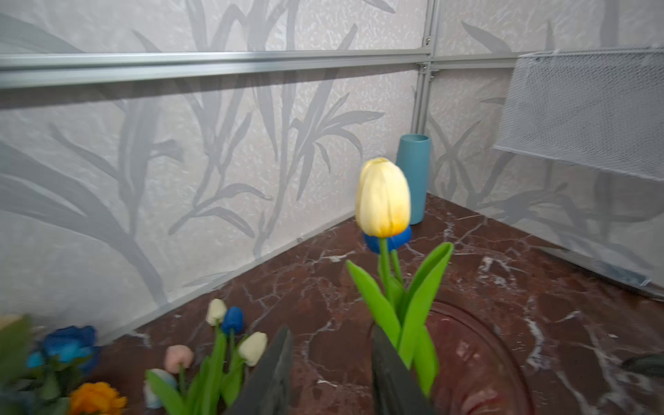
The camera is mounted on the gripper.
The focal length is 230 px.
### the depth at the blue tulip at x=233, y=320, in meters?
0.400

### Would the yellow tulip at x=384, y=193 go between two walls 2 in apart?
yep

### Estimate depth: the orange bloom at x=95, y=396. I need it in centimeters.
29.5

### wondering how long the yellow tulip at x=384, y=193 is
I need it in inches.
1.7

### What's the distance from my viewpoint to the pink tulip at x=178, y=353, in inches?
13.8

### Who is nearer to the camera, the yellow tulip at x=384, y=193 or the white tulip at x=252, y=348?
yellow tulip

